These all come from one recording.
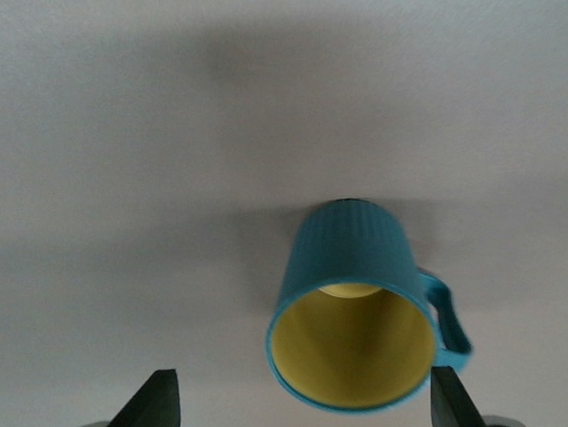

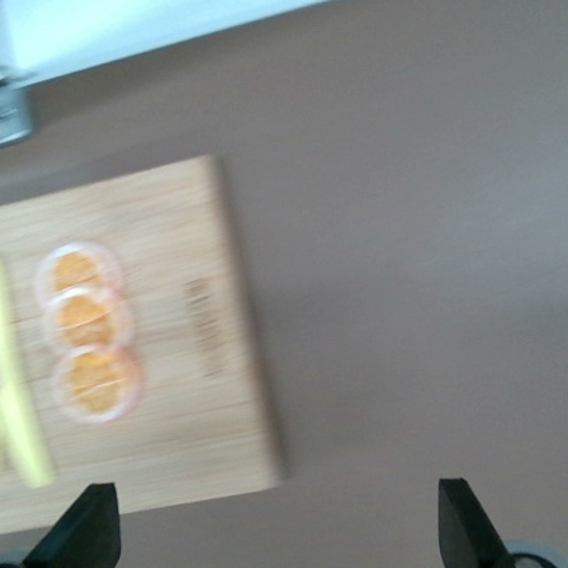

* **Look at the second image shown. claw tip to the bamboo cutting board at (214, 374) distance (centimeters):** 23
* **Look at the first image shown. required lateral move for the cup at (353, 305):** right
